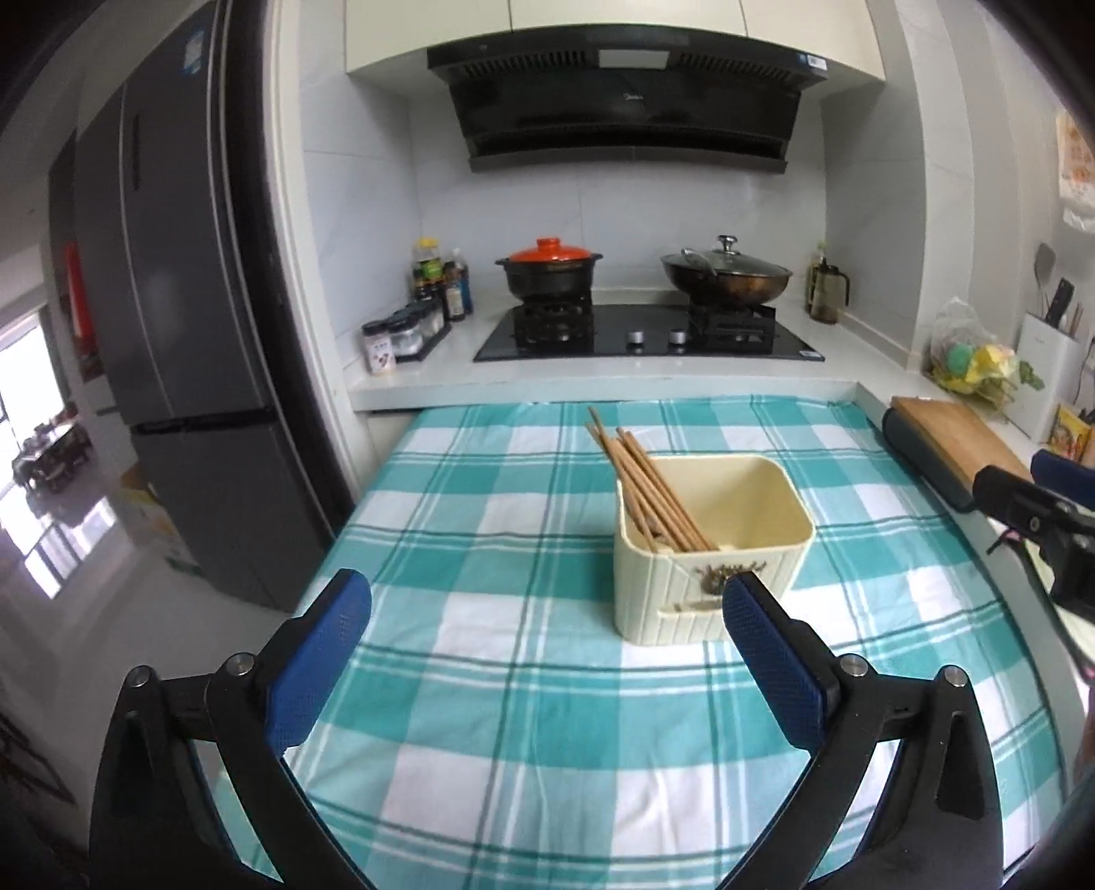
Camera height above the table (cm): 34.1
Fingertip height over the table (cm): 24.1
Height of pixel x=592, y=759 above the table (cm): 0.0
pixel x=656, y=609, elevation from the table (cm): 5.8
